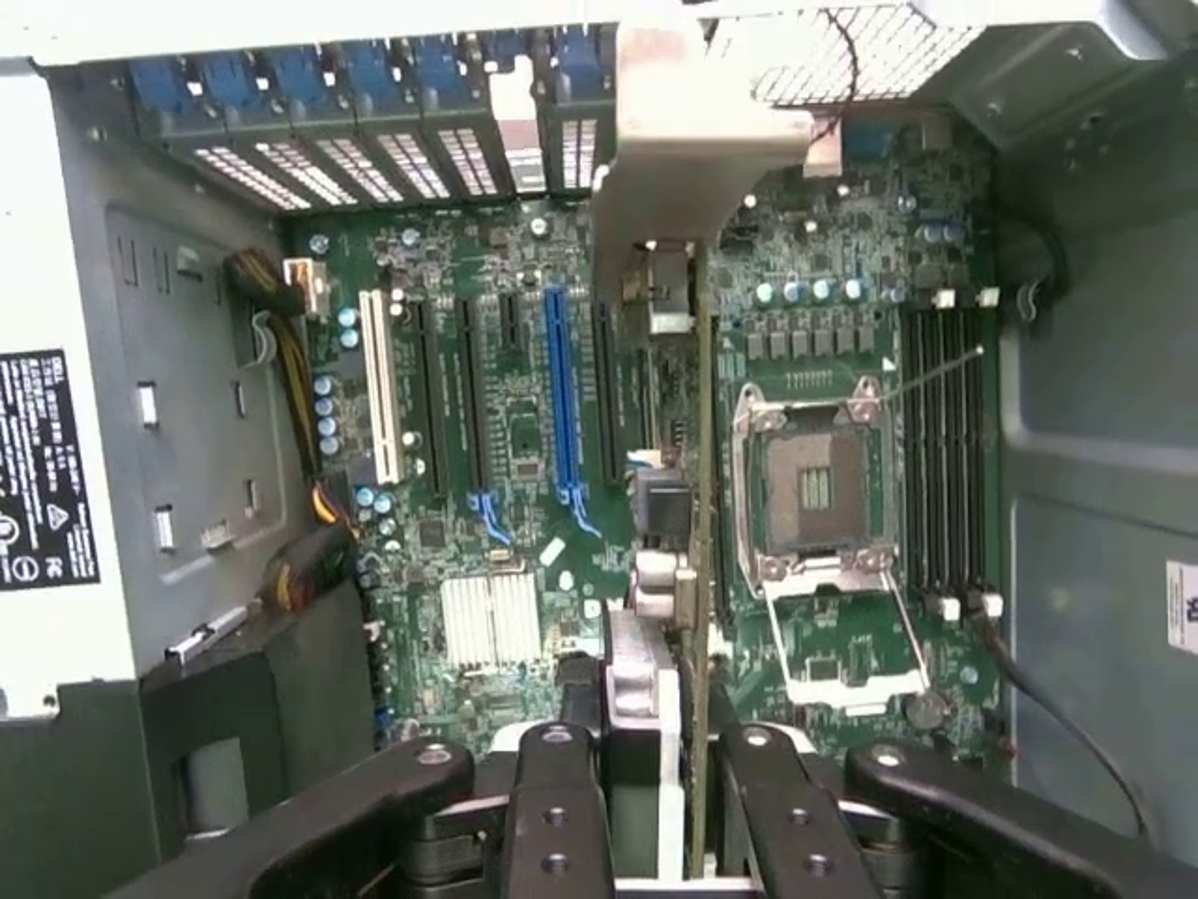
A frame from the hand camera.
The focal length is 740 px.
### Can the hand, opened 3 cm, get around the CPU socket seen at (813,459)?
No.

